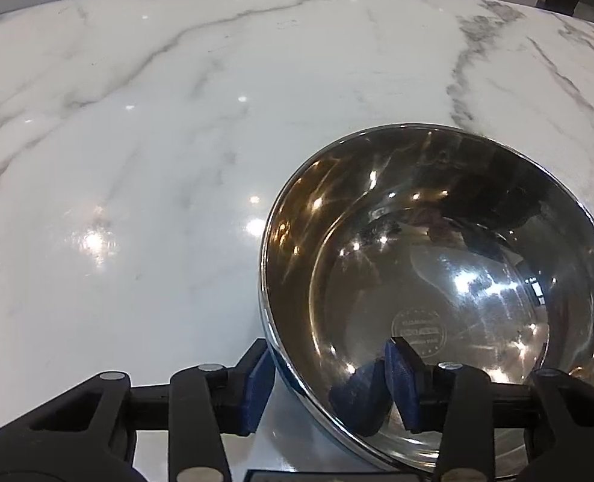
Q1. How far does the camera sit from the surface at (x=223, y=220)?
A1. 22.1 cm

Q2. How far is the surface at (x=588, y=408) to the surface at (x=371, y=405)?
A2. 8.3 cm

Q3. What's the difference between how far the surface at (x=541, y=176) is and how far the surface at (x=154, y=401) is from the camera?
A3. 6.5 cm

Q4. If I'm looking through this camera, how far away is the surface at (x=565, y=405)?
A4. 7.6 cm

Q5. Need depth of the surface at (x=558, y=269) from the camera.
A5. 15.3 cm

